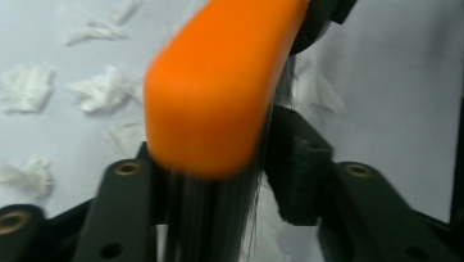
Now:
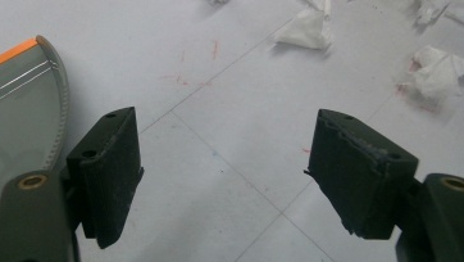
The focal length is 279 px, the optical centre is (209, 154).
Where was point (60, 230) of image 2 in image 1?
on the gripper
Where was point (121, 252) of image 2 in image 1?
out of view
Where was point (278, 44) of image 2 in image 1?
hidden
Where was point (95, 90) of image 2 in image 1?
out of view
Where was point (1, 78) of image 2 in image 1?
out of view
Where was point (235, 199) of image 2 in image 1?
out of view
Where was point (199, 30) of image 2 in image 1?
hidden
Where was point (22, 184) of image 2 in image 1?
on the gripper
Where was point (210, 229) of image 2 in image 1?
out of view
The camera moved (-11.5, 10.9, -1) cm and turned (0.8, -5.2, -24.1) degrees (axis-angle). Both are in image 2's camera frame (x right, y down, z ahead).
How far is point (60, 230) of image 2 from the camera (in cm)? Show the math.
Same point in image 1: it moves with the camera, so can't triangulate
Estimated depth ≈ 5.9 cm
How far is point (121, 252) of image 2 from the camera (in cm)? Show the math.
Same point in image 1: out of view, so can't triangulate
Estimated depth ≈ 14.2 cm
